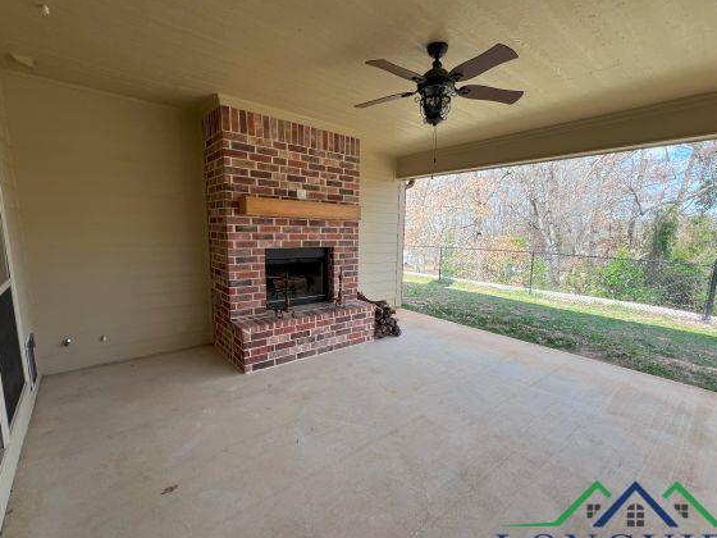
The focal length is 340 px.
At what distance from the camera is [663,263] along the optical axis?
5975mm

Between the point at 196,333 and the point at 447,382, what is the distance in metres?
2.68

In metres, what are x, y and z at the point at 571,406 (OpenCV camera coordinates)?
(1.62, 1.05, 2.49)

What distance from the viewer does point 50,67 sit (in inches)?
104

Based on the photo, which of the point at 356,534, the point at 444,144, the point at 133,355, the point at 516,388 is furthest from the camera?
the point at 444,144

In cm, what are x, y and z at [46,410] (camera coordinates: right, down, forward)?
(-220, 101, 241)

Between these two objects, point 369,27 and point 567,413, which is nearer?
point 369,27

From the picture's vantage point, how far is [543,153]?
12.4 ft

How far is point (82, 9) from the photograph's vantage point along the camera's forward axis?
1916 mm

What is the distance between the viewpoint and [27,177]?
2.86 m

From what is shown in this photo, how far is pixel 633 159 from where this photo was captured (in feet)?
24.9

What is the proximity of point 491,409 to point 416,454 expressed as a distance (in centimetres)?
81

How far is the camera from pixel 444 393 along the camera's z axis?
8.79ft

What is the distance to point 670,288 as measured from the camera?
601cm

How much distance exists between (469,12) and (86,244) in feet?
11.4

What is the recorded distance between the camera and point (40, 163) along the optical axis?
2896mm

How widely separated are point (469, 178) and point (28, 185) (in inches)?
384

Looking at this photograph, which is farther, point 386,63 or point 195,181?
point 195,181

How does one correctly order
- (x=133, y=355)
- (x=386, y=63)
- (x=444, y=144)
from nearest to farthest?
1. (x=386, y=63)
2. (x=133, y=355)
3. (x=444, y=144)

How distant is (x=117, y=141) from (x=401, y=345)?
343cm

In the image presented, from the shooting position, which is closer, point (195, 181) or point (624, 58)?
point (624, 58)

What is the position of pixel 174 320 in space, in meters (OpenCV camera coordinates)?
(-1.92, 0.55, 3.58)

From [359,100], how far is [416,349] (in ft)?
8.40
